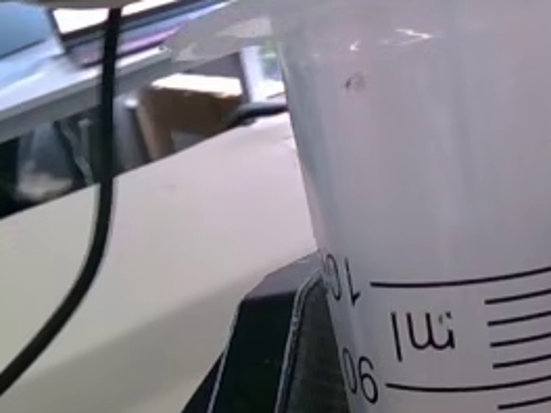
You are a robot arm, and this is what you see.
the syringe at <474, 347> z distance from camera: 7.6 centimeters.
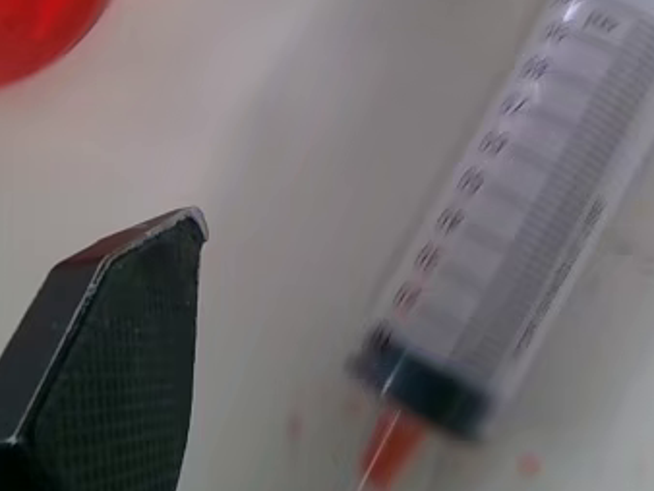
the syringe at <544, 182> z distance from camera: 15.0 centimeters.
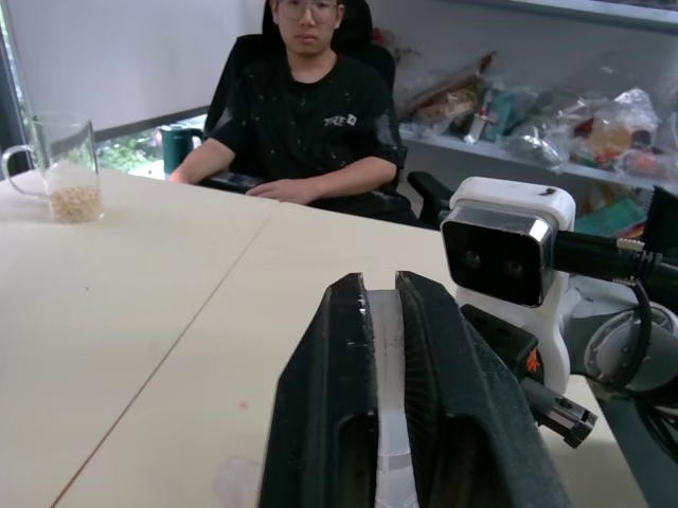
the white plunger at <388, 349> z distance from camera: 8.5 centimeters.
